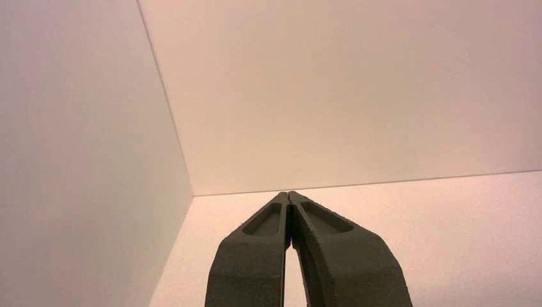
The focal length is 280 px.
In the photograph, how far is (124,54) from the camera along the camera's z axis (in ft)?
1.500

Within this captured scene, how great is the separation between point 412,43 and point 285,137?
29.8 centimetres

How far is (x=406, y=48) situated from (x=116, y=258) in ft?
1.956

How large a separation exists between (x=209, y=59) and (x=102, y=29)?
0.180 m

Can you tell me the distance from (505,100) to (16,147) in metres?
0.778

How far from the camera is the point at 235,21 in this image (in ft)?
1.630

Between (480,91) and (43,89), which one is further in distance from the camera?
(480,91)

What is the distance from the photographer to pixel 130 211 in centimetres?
44.5

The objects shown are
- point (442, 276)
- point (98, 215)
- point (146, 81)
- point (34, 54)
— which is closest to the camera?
point (34, 54)

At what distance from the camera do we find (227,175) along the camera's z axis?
66.0 centimetres

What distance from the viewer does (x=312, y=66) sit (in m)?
0.526

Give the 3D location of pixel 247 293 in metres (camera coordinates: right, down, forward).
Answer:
(-0.006, 0.035, 0.069)

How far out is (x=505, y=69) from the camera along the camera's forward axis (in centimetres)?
51.5

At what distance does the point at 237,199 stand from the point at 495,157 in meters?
0.585

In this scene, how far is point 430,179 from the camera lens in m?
0.638

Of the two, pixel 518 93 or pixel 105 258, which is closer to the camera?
pixel 105 258

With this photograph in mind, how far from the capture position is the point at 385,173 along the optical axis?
63.8 centimetres

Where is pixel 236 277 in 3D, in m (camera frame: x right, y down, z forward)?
(-0.008, 0.031, 0.070)

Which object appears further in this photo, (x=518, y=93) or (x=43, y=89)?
(x=518, y=93)

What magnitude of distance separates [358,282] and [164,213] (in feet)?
1.754

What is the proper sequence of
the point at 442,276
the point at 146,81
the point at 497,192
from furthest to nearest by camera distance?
the point at 497,192 → the point at 146,81 → the point at 442,276

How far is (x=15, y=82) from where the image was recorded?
0.922 feet

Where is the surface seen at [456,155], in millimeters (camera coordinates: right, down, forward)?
(411, 1, 607)
